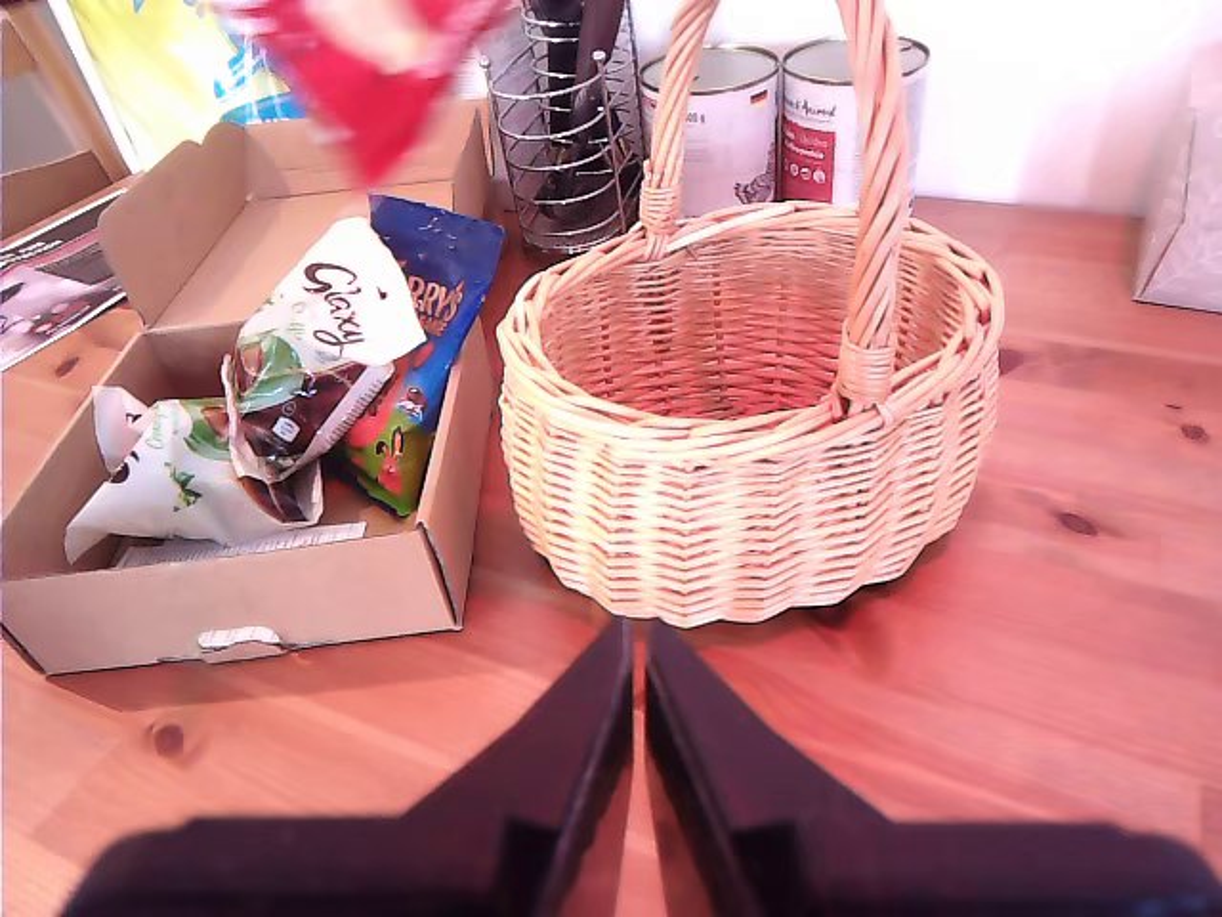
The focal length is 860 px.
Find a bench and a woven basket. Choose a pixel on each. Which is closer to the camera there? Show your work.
Bench: at (1070, 633), depth ~ 36.3 cm
Woven basket: at (745, 480), depth ~ 30.0 cm
Comparison: 30.0 < 36.3
Answer: woven basket
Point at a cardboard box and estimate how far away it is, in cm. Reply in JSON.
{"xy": [258, 619], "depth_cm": 38.2}
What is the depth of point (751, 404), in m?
0.476
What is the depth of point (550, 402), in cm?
31.4
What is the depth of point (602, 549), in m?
0.339
